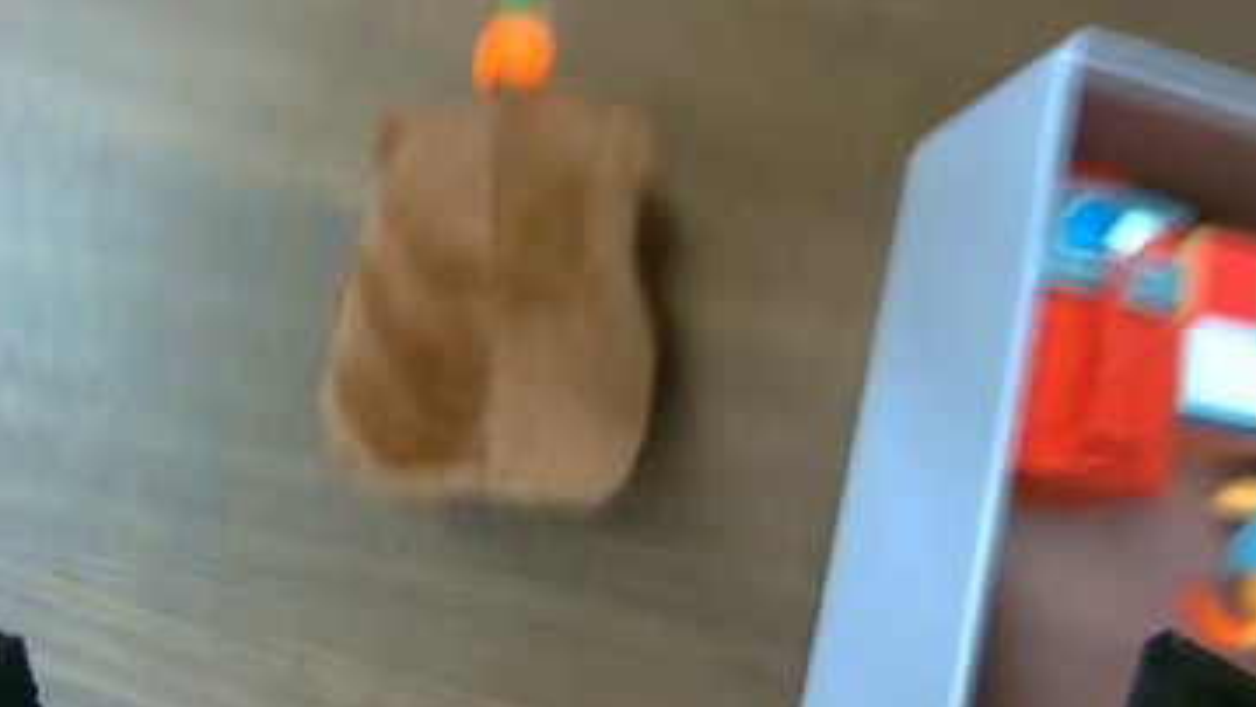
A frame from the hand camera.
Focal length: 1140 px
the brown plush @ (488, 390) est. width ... 6.9 cm.
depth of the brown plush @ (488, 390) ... 24.7 cm.
